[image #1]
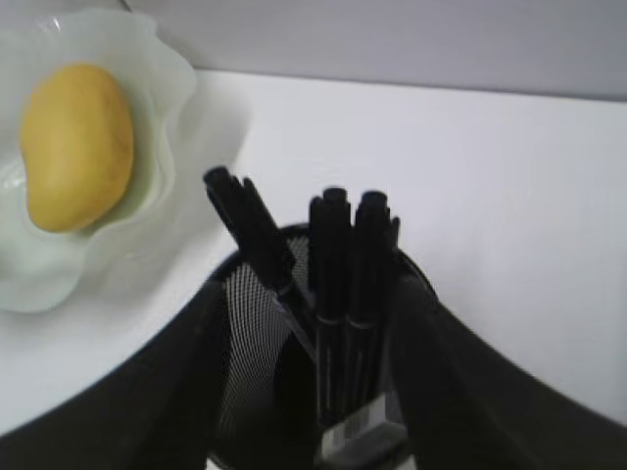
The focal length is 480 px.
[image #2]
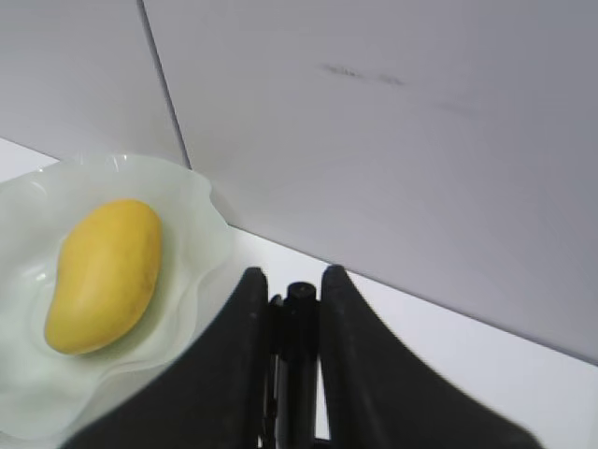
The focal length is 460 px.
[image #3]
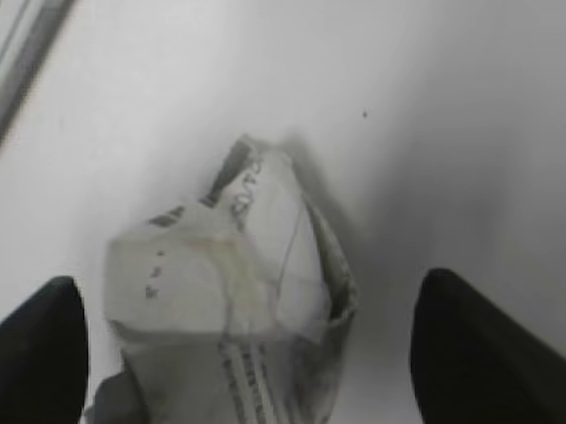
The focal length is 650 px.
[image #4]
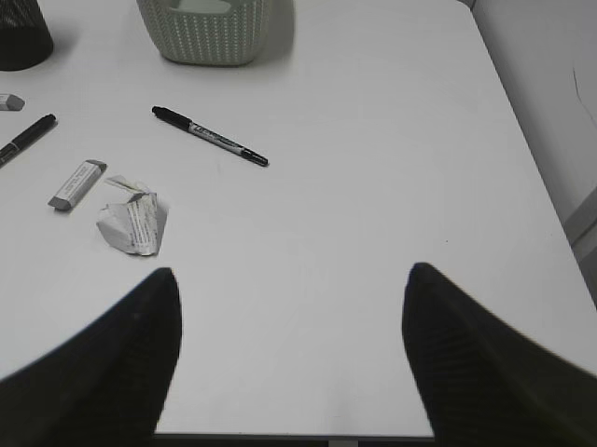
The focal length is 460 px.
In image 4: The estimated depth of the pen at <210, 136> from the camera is 46.0 cm.
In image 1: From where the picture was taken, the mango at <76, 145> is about 28.0 cm away.
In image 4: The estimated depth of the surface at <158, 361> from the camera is 10.2 cm.
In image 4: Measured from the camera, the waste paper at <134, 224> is 38.0 cm away.
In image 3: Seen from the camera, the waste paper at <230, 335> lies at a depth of 10.6 cm.
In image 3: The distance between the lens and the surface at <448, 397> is 10.6 cm.
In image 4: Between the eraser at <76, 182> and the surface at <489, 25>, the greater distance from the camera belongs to the surface at <489, 25>.
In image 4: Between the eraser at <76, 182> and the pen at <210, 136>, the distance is 13.0 cm.
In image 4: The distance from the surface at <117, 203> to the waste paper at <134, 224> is 2.7 cm.
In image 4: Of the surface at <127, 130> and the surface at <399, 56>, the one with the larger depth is the surface at <399, 56>.
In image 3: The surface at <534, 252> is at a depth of 13.3 cm.
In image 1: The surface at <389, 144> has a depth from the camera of 28.6 cm.
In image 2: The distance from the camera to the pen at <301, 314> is 11.1 cm.
